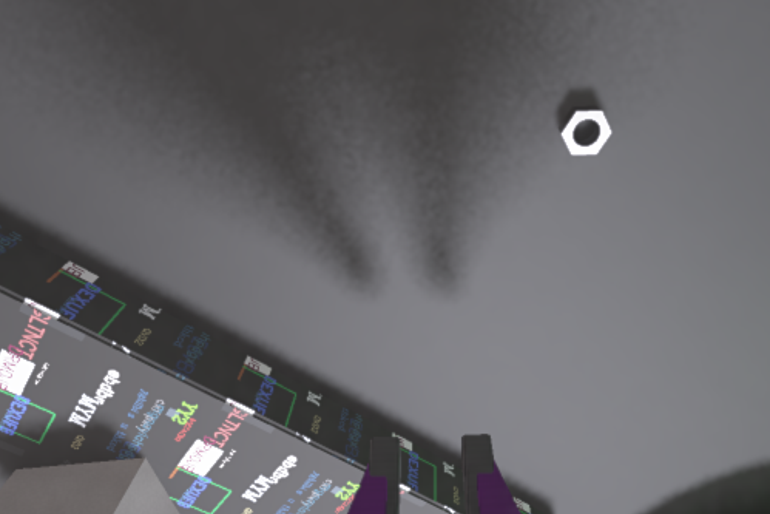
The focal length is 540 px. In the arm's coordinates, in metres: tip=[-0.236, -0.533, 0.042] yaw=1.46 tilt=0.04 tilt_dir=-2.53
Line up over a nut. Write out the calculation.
Nut: at (593, 139)
Where the gripper would land: (431, 348)
Offset right in the image ≈ 0.038 m
Offset up in the image ≈ 0.064 m
Image right, in the arm's axes = (cos(yaw), sin(yaw)) = (cos(1.46), sin(1.46)) = (0.111, 0.994)
Image up, in the arm's axes = (-sin(yaw), cos(yaw)) = (-0.994, 0.111)
Move = offset right × image right + offset up × image up = 0.038 × (0.111, 0.994) + 0.064 × (-0.994, 0.111) = (-0.059, 0.045) m
New position = tip + move = (-0.236, -0.533) + (-0.059, 0.045) = (-0.295, -0.488) m
Length of the move = √((-0.059)² + 0.045²) = 0.074 m
Lined up before moving (within 0.02 m)? 0.074 ≥ 0.02, so no
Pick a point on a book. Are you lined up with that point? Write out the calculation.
Book: at (199, 429)
Where the gripper would land: (431, 348)
Offset right in the image ≈ -0.066 m
Offset up in the image ≈ -0.012 m
Image right, in the arm's axes = (cos(yaw), sin(yaw)) = (cos(1.46), sin(1.46)) = (0.111, 0.994)
Image up, in the arm's axes = (-sin(yaw), cos(yaw)) = (-0.994, 0.111)
Move = offset right × image right + offset up × image up = -0.066 × (0.111, 0.994) + (-0.012) × (-0.994, 0.111) = (0.005, -0.067) m
New position = tip + move = (-0.236, -0.533) + (0.005, -0.067) = (-0.231, -0.600) m
Length of the move = √(0.005² + (-0.067)²) = 0.067 m
Lined up (within 0.02 m)? 0.067 ≥ 0.02, so no
